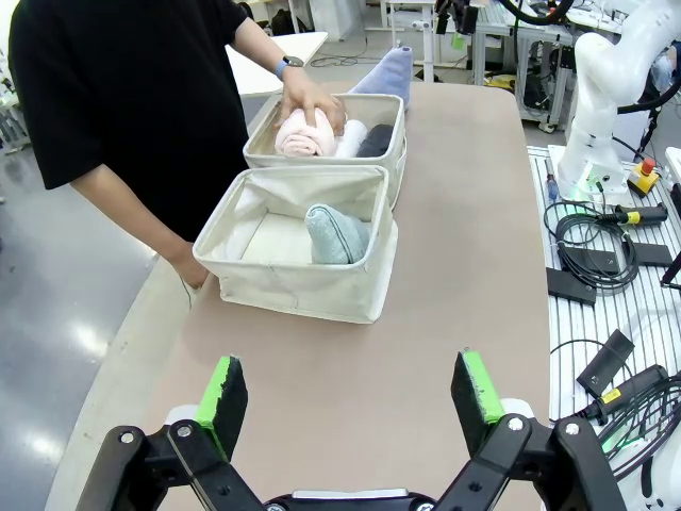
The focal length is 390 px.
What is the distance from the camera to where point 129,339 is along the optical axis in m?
1.71

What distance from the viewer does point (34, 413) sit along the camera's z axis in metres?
1.48

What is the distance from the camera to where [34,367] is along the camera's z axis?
1666 millimetres

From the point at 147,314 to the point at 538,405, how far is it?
1831 millimetres

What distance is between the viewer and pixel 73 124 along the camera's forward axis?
48.9 centimetres

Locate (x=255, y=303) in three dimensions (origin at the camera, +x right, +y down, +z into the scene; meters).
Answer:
(-0.137, 0.073, 0.626)

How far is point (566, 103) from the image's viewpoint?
7.063ft

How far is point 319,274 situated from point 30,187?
398.8 centimetres

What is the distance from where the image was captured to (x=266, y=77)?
1.25 metres

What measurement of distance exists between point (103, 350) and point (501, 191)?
190.9 cm

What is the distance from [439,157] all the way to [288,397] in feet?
1.93

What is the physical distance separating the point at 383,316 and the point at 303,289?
0.13 meters

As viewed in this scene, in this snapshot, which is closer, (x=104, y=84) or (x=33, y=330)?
(x=104, y=84)

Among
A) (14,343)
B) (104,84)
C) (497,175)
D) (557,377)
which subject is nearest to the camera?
(104,84)

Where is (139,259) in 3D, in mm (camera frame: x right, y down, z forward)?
(-1167, -4, 2060)

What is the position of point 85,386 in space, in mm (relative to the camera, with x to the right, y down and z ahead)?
(-1267, 636, 1565)

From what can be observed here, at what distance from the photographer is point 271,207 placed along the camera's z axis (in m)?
0.74

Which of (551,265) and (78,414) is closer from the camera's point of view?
(551,265)

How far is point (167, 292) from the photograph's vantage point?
1.86 m

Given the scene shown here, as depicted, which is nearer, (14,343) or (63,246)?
(14,343)

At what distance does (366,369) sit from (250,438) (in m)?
0.19

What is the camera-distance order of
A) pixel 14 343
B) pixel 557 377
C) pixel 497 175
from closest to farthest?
pixel 557 377, pixel 497 175, pixel 14 343

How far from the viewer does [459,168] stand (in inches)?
30.70
